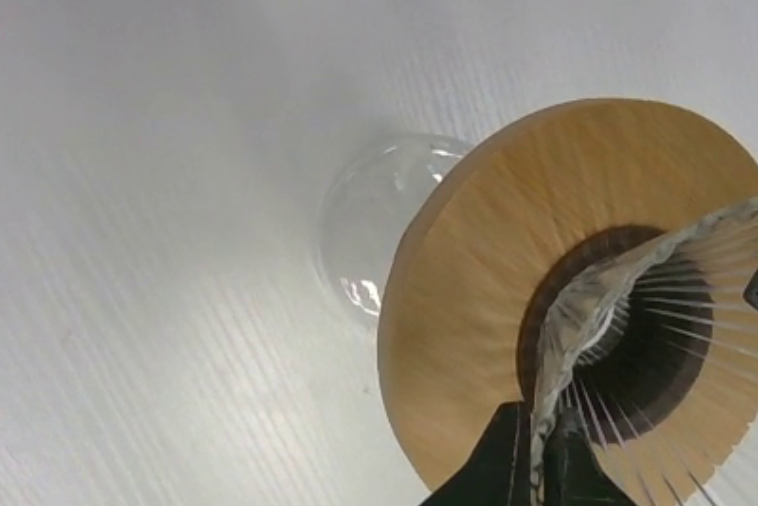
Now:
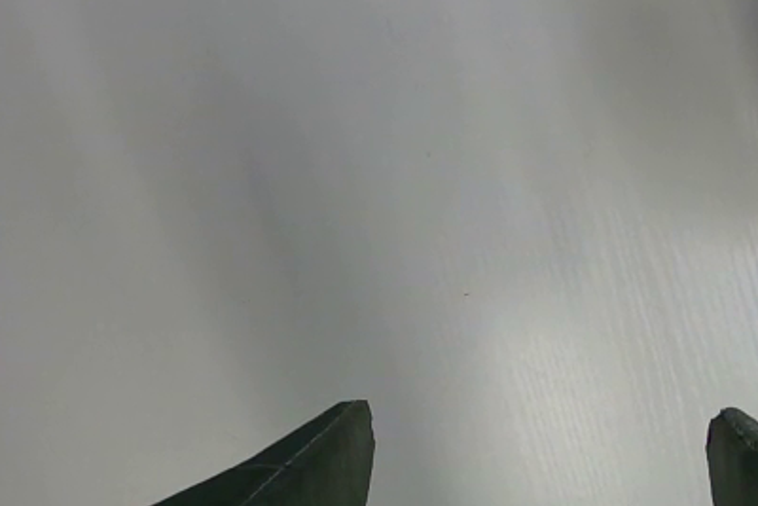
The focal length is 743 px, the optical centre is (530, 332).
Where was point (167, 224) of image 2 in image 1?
out of view
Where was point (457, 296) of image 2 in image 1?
out of view
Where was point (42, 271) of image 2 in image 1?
out of view
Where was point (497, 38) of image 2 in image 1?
out of view
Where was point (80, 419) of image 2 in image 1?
out of view
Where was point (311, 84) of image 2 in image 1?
out of view
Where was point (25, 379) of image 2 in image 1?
out of view
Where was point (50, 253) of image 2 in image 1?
out of view
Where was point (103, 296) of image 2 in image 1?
out of view
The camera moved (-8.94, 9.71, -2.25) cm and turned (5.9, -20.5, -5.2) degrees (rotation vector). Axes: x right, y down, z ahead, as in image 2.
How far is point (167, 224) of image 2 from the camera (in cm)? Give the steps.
In image 1: out of view, so can't triangulate
Estimated depth ≈ 31.3 cm
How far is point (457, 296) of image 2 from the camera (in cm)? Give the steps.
In image 1: out of view, so can't triangulate
Estimated depth ≈ 32.9 cm
